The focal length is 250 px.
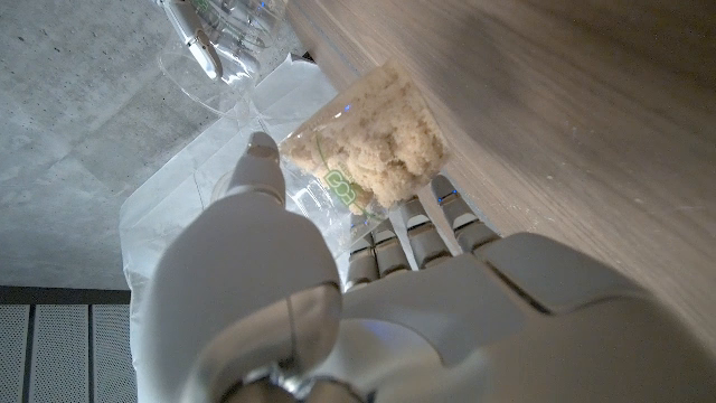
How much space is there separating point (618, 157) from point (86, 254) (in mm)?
1740

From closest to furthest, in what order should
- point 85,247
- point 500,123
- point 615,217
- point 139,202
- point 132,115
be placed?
point 615,217 < point 500,123 < point 132,115 < point 139,202 < point 85,247

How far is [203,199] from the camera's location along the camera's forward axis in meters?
0.858

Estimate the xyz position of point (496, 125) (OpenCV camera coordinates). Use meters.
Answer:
(0.098, -0.052, 0.171)

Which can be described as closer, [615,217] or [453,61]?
[615,217]

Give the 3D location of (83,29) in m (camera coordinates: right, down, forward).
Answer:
(-0.708, -0.431, 0.656)

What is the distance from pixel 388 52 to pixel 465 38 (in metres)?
0.128

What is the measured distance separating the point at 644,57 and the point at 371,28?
9.37 inches

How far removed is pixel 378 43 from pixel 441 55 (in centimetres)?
11.8

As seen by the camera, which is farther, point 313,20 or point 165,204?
point 165,204

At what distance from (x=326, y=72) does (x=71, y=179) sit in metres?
0.994

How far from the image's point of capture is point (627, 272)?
14.0 centimetres

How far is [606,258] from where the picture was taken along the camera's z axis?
14.8cm

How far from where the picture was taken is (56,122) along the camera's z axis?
2.525 ft

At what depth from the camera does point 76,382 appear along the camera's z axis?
42.94 inches

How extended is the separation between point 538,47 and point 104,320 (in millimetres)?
1924

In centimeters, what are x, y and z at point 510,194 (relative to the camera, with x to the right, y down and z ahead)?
(13.0, -1.0, 20.5)

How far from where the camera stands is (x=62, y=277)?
46.75 inches

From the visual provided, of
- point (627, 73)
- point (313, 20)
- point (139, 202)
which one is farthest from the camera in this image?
point (139, 202)

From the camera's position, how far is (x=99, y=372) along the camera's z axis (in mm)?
1168

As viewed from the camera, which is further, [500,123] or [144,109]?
[144,109]

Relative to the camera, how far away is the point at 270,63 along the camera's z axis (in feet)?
3.084

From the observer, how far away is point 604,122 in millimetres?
105
